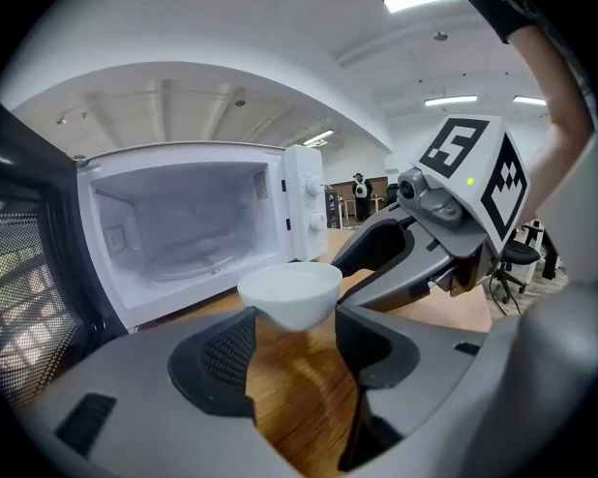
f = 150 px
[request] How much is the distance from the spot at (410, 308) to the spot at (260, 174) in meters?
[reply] 0.343
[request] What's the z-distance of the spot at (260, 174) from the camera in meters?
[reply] 0.276
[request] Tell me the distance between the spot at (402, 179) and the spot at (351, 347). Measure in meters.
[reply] 0.142
